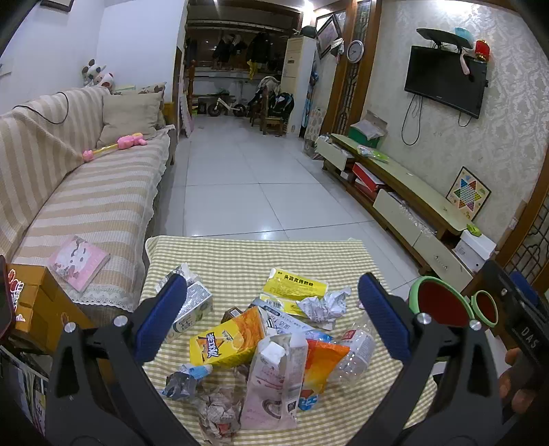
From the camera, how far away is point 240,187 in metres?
1.644

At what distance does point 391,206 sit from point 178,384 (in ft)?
5.101

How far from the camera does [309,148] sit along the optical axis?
251.5 cm

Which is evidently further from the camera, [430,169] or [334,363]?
[430,169]

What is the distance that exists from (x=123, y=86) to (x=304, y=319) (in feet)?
7.017

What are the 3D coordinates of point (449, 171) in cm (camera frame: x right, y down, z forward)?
(134.1, -33.9, 117.4)

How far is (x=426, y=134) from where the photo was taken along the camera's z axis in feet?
4.315

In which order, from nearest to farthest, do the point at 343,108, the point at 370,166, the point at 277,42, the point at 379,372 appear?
the point at 379,372 < the point at 370,166 < the point at 343,108 < the point at 277,42

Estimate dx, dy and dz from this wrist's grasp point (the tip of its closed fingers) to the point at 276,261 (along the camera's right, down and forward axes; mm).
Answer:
(6, 68, 334)

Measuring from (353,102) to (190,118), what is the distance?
7.888 ft

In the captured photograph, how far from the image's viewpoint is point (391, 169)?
144.8 cm

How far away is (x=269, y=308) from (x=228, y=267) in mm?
144

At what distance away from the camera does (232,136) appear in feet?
9.169

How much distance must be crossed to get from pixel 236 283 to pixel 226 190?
4.084 ft

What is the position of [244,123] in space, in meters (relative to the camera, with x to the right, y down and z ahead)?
(-0.526, -1.663, 3.544)

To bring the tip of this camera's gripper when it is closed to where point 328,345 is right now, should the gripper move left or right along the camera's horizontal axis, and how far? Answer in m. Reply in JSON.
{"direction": "right", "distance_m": 0.067}

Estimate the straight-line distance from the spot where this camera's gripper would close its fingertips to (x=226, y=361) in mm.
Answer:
192

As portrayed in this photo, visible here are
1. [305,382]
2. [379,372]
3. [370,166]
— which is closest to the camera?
[305,382]

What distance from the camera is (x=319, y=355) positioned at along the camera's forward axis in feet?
0.705

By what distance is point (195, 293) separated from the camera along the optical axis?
0.304 meters

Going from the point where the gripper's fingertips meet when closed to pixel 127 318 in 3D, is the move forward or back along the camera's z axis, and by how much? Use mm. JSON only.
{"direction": "back", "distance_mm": 68}

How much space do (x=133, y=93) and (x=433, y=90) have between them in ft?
7.727

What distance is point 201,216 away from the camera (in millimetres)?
1275

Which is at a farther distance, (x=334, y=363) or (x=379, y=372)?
(x=379, y=372)

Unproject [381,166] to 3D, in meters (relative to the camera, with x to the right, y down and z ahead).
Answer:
(0.828, -0.375, 1.442)

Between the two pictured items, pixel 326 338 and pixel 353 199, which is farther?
pixel 353 199

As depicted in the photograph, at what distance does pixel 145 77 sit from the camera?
1305mm
